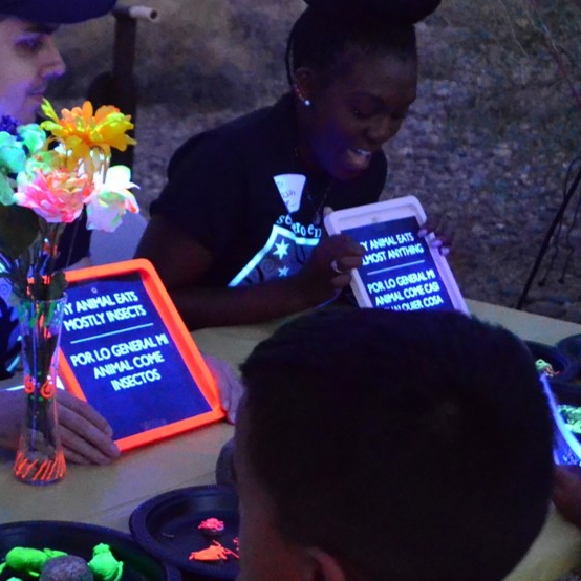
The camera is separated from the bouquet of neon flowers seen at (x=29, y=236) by one hundred sixty-one centimetres.
